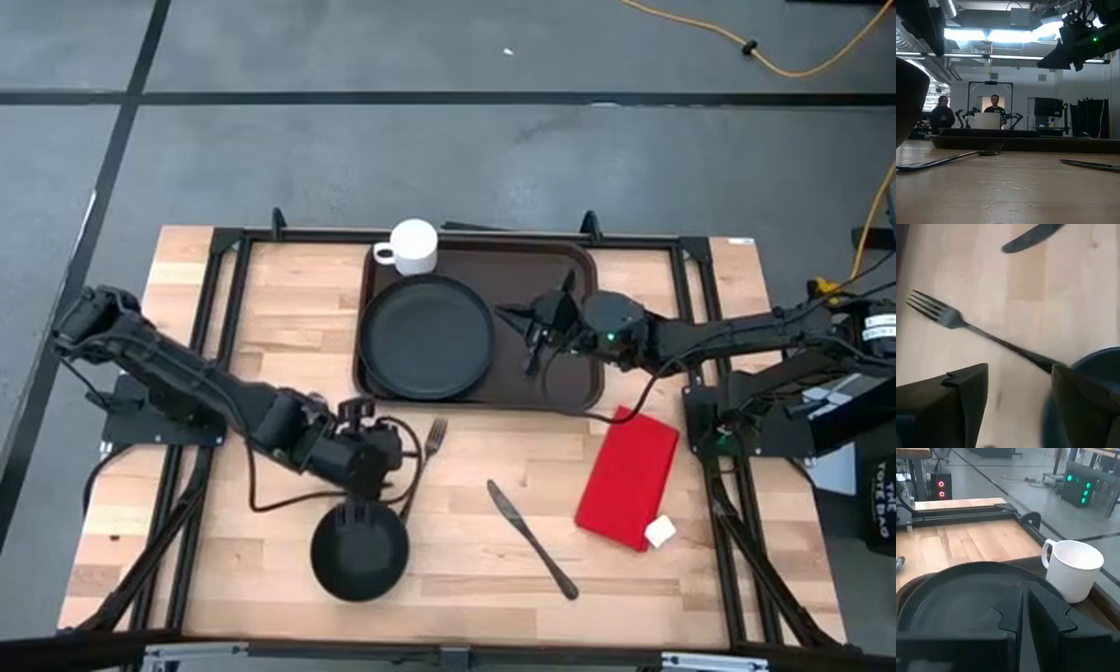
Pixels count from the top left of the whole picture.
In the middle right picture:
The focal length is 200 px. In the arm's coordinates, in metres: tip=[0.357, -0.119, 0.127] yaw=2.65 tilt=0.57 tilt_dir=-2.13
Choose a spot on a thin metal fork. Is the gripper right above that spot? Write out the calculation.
Thin metal fork: at (981, 333)
Spot straight below the gripper: (999, 378)
Error right in the picture ≈ -0.023 m
Error up in the picture ≈ 0.054 m
Picture right, in the arm's axes = (cos(yaw), sin(yaw)) = (cos(2.65), sin(2.65)) = (-0.882, 0.472)
Picture up, in the arm's axes = (-sin(yaw), cos(yaw)) = (-0.472, -0.882)
Move = error right × picture right + error up × picture up = -0.023 × (-0.882, 0.472) + 0.054 × (-0.472, -0.882) = (-0.005, -0.058) m
Goal = tip + move = (0.357, -0.119) + (-0.005, -0.058) = (0.352, -0.177) m
Distance to move = √((-0.005)² + (-0.058)²) = 0.058 m
Lined up (within 0.02 m)? 0.058 ≥ 0.02, so no
